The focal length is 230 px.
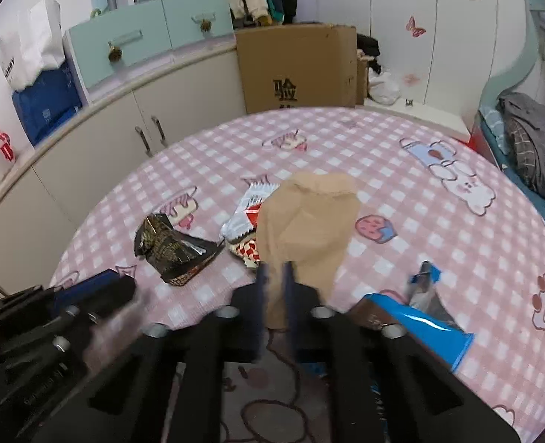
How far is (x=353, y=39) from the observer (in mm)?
704

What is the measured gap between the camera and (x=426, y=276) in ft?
0.338

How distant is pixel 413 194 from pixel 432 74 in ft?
4.559

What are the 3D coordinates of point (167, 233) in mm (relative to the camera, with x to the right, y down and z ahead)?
(-78, 10, 158)

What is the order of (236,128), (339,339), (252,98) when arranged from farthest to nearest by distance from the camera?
(252,98), (236,128), (339,339)

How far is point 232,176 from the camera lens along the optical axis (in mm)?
223

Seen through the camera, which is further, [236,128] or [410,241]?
[236,128]

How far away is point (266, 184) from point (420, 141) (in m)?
0.207

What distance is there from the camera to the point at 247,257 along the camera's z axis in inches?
5.71

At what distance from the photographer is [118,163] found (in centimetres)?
58.6

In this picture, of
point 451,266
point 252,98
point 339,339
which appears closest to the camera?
point 339,339

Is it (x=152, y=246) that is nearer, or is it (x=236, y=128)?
(x=152, y=246)

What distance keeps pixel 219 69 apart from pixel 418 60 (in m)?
1.135

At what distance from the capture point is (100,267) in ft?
0.536

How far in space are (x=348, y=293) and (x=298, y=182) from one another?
0.090 meters

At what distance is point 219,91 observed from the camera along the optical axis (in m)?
0.827

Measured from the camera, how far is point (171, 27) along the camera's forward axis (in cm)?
56.6

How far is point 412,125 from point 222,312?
0.333 metres

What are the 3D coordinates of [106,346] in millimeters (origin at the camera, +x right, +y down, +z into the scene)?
(-121, 93, 116)

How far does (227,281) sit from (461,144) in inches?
13.00

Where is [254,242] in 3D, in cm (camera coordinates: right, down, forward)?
(-1.2, 1.4, 14.9)

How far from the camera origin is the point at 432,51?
79.7 cm

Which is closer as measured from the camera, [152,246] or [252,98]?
[152,246]
